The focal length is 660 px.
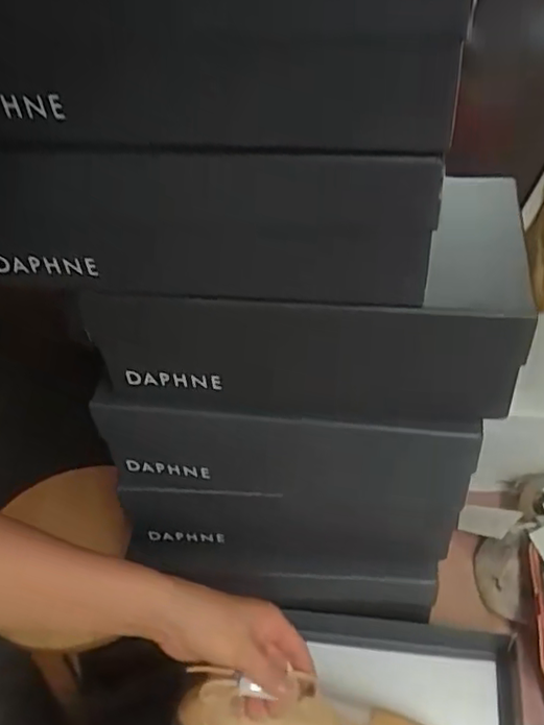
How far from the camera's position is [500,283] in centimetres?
42.3

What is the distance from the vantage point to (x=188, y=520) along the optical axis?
1.923ft

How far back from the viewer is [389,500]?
533 millimetres

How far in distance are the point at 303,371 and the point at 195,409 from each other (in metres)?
0.092

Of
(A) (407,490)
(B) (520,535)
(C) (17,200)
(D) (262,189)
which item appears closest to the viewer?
(D) (262,189)

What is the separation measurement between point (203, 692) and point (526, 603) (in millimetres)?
344

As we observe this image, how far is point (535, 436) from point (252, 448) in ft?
1.131

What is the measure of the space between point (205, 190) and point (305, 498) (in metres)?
0.273

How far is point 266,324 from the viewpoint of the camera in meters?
0.441

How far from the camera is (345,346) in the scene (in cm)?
44.4

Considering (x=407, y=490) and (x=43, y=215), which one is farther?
(x=407, y=490)

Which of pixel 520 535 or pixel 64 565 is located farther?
pixel 520 535

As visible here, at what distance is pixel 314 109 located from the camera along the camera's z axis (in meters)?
0.349

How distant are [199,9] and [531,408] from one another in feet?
1.678

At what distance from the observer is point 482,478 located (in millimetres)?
757

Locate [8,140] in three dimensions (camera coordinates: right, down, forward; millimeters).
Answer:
(-150, -125, 400)

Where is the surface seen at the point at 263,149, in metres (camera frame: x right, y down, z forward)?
(-0.004, -0.112, 0.370)

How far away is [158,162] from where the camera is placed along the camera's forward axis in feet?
1.271

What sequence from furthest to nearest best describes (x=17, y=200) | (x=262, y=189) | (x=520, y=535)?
(x=520, y=535)
(x=17, y=200)
(x=262, y=189)

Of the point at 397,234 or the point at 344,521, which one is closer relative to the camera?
the point at 397,234

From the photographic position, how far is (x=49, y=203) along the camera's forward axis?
0.418m

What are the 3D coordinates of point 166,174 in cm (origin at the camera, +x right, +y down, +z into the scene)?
(-5.9, -10.5, 39.1)

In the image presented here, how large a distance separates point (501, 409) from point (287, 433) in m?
0.156
